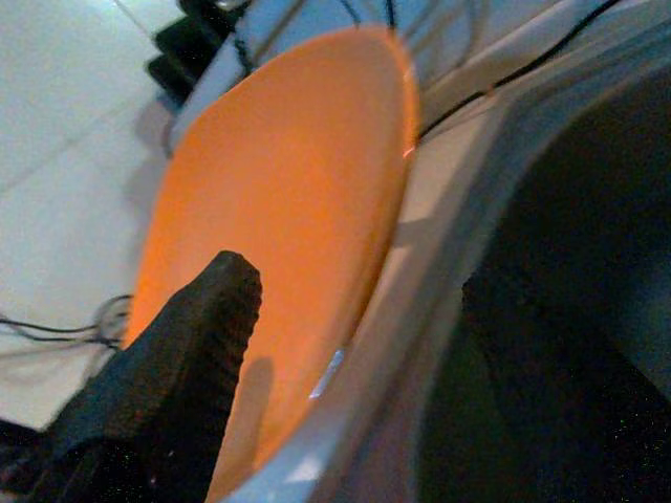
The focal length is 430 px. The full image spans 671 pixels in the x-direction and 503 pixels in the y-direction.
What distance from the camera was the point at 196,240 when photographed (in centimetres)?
24.6

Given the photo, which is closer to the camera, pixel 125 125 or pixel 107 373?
pixel 107 373

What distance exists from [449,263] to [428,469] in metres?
0.114

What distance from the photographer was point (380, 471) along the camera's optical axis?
0.167 metres

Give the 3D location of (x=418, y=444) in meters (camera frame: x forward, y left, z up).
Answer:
(0.174, -0.037, -0.082)

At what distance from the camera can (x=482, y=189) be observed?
0.283 meters

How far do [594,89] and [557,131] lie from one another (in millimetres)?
38

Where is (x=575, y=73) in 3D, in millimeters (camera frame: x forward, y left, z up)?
(305, -180, 129)

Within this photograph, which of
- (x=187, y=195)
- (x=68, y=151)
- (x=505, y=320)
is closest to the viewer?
(x=505, y=320)

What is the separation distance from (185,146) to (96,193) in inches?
21.51

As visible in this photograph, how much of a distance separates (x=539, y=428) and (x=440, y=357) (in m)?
0.137

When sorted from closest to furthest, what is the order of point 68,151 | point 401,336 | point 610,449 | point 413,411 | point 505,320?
point 610,449
point 505,320
point 413,411
point 401,336
point 68,151

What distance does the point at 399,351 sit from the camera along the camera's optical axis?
8.39 inches

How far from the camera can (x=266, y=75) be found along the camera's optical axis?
224mm

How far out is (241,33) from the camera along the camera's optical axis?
0.492m

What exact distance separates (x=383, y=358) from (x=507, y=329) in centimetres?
14.5

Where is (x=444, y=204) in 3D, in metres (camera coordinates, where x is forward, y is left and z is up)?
(0.309, -0.083, 0.032)

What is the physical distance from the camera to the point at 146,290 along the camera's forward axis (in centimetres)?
25.1

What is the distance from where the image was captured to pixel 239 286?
9.0 cm

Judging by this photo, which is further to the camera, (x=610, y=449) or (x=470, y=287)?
(x=470, y=287)

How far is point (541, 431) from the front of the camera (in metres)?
0.066

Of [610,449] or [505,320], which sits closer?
[610,449]

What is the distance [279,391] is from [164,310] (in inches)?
2.75
